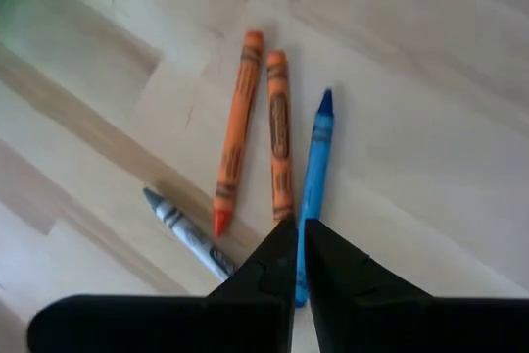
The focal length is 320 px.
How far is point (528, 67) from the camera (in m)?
0.123
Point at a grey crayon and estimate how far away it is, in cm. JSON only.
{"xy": [217, 263], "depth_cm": 14.1}
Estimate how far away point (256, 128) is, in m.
0.145
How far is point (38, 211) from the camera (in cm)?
16.8
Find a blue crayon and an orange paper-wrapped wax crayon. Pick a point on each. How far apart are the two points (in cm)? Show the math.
Blue crayon: pixel (324, 118), depth: about 13.3 cm
Orange paper-wrapped wax crayon: pixel (276, 58), depth: about 13.7 cm
Offset in the image plane: about 3.3 cm
Depth offset = 13.7 - 13.3 = 0.4 cm
Straight-line distance = sqrt(offset in the image plane^2 + depth offset^2) = sqrt(3.3^2 + 0.4^2) = 3.3 cm
